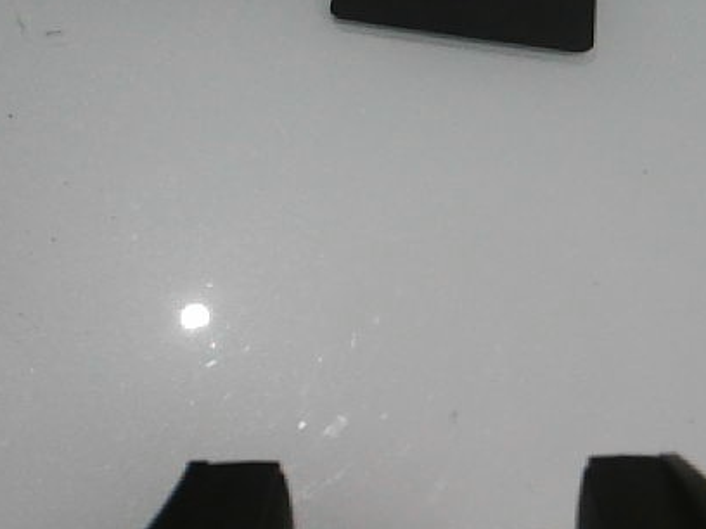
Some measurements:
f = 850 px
Question: What's the camera depth reading for the spot at <514, 14>? Report lengths in mm. Leave out the unit.
Answer: 537

Question: How far from the spot at <625, 299> is the spot at <514, 14>? Report lengths in mm. Leave out the unit.
Answer: 215

Question: Range to the spot at <109, 505>? Report lengths in mm. Leave out the unit.
Answer: 356

Question: Quick one: depth of the spot at <625, 299>? Report lengths in mm. Leave out the unit.
Answer: 415

